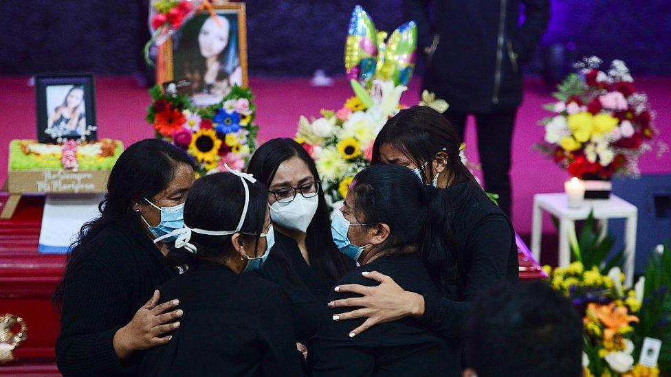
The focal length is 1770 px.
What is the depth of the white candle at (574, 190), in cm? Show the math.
Edges: (575, 177), (575, 208)
Physical size: about 14.5 cm
Apparent size = 208 - 177 = 31 px
Distance from the camera = focal length * physical size / apparent size = 1770 * 14.5 / 31 = 827.9 cm
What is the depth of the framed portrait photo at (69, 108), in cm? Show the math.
Edges: (56, 74), (56, 144)
Physical size: about 26.4 cm
Apparent size = 144 - 74 = 70 px
Distance from the camera = focal length * physical size / apparent size = 1770 * 26.4 / 70 = 667.5 cm
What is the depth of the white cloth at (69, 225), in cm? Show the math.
Edges: (41, 216), (98, 216)
Physical size: about 20.3 cm
Apparent size = 98 - 41 = 57 px
Distance from the camera = focal length * physical size / apparent size = 1770 * 20.3 / 57 = 630.4 cm
